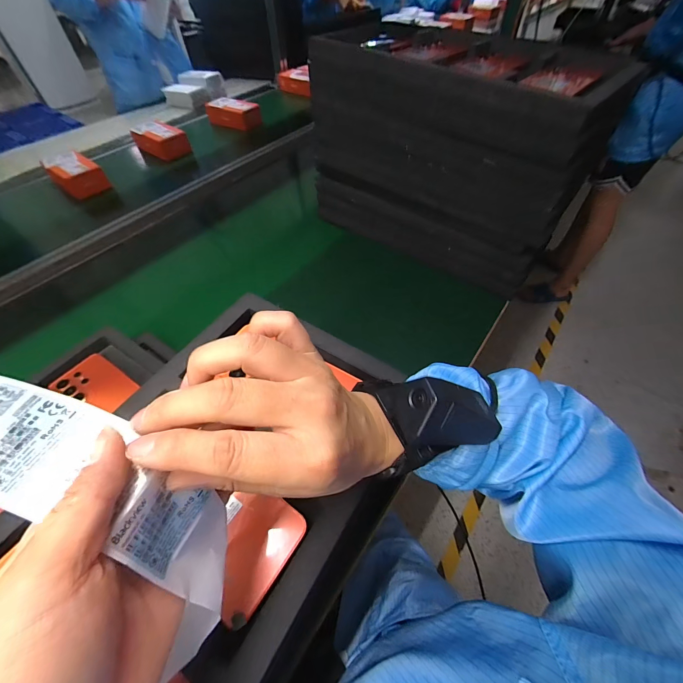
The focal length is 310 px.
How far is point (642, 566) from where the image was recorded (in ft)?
0.568

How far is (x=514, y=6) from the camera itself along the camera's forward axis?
806 millimetres

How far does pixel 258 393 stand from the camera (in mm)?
134

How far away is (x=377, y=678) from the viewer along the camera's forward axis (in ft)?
0.753

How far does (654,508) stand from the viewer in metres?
0.188

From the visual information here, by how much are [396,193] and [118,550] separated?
0.644m

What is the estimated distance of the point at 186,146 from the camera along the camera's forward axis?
1.037m

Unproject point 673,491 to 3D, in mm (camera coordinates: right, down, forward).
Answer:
(1159, 523, 1096)

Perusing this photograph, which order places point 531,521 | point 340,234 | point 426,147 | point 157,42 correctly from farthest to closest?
point 157,42 → point 340,234 → point 426,147 → point 531,521

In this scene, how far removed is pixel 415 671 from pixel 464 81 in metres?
0.616

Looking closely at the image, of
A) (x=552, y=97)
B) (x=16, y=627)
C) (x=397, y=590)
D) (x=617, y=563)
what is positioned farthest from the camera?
(x=397, y=590)

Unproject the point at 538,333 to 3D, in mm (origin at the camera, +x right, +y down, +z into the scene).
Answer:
(870, -34, 1382)

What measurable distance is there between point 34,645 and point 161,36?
1.832 metres

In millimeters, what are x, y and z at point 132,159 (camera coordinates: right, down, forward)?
(-678, -589, 1015)

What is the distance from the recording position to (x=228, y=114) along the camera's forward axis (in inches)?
43.95

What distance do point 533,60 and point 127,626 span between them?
0.747 metres

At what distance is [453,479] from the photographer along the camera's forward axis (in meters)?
0.228

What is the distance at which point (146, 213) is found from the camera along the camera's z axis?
80.3 centimetres

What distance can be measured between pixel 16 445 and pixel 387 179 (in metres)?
0.630

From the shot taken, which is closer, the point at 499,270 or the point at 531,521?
the point at 531,521

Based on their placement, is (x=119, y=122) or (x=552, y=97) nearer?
(x=552, y=97)

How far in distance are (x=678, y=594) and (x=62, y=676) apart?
264 mm

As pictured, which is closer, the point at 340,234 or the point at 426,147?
the point at 426,147
